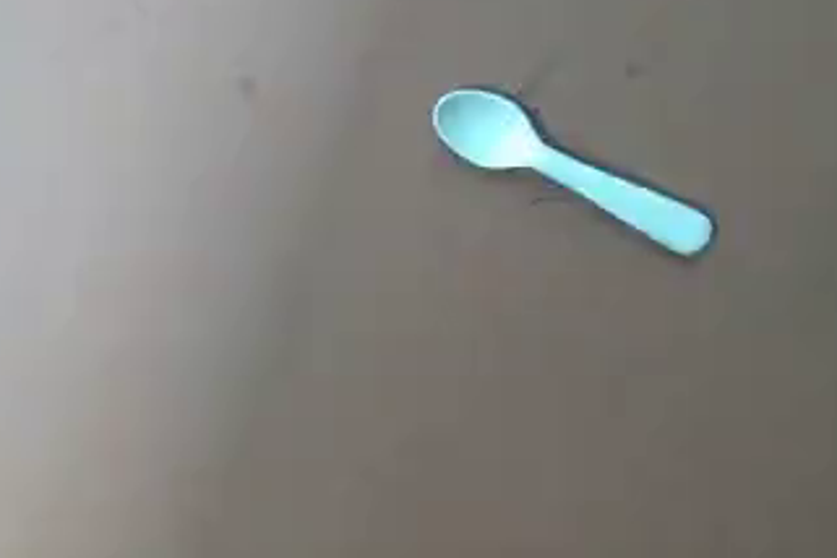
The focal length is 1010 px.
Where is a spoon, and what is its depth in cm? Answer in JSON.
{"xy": [577, 170], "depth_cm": 49.6}
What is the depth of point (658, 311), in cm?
52.6
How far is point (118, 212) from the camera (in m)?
0.505
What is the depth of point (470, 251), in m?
0.513
